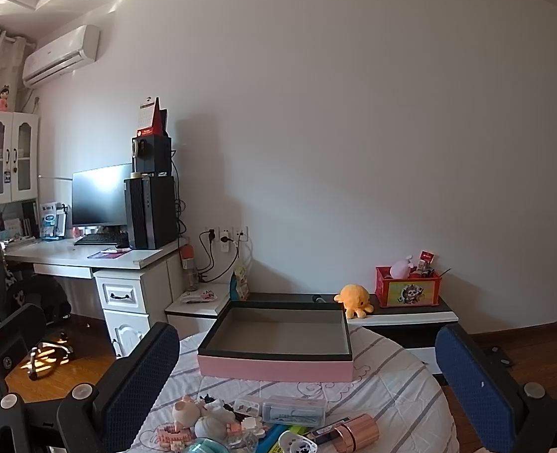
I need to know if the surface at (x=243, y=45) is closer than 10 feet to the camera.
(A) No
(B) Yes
B
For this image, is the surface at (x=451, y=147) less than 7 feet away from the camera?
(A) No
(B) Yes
B
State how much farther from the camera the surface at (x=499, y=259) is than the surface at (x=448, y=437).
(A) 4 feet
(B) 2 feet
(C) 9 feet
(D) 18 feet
A
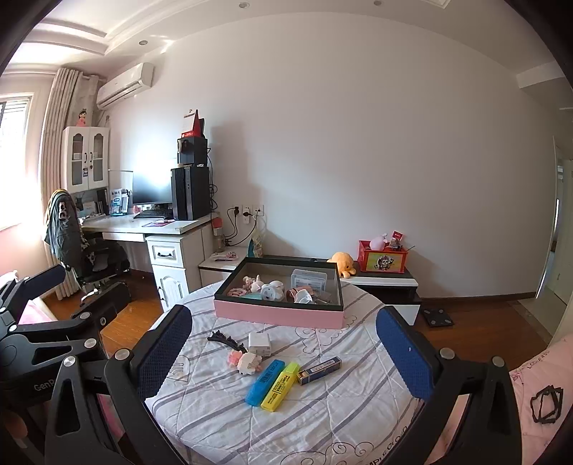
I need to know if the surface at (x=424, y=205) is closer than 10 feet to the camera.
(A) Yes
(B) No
A
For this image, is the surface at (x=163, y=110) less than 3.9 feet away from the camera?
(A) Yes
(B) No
B
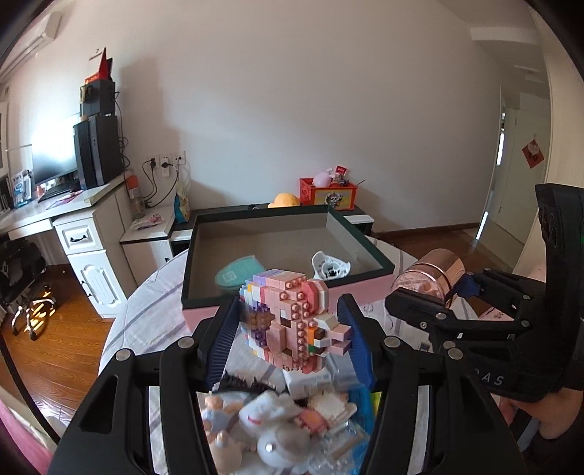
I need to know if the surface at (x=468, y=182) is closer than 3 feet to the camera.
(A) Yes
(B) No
B
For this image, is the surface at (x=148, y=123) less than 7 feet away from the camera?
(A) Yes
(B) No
A
